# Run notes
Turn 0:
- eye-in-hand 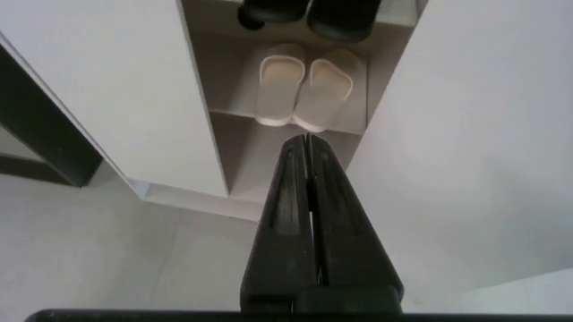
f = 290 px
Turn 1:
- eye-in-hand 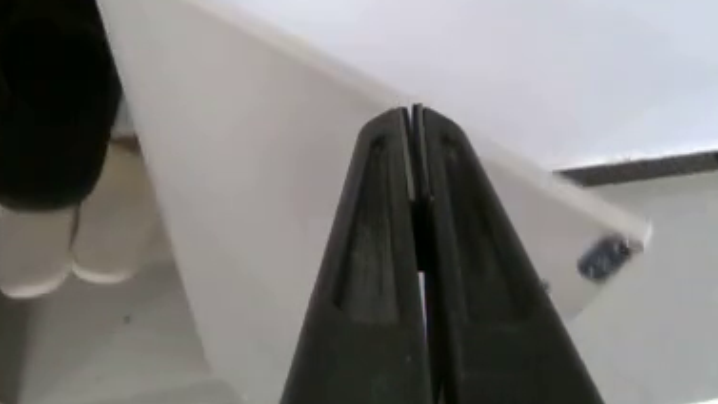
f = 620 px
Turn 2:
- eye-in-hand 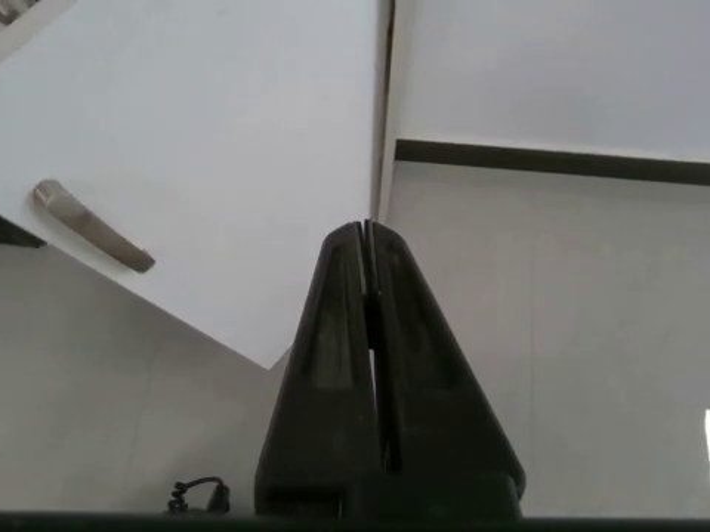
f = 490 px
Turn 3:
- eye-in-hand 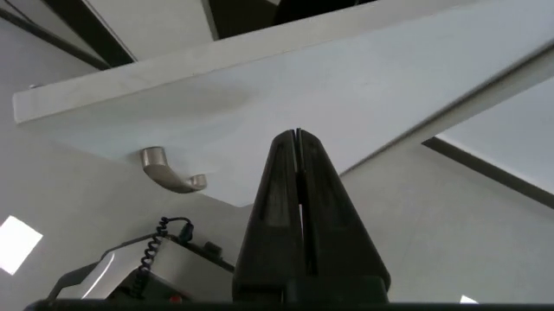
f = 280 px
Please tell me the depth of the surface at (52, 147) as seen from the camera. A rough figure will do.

89cm.

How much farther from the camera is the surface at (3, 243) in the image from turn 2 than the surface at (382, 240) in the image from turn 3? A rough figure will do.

20cm.

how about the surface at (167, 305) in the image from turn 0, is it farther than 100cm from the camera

No.

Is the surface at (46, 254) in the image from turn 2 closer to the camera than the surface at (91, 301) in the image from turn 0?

No.

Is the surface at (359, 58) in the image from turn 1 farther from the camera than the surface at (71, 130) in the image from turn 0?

No.

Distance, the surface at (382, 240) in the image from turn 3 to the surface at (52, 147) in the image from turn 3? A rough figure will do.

105cm.

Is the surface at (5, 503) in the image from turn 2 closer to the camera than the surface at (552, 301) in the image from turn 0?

No.

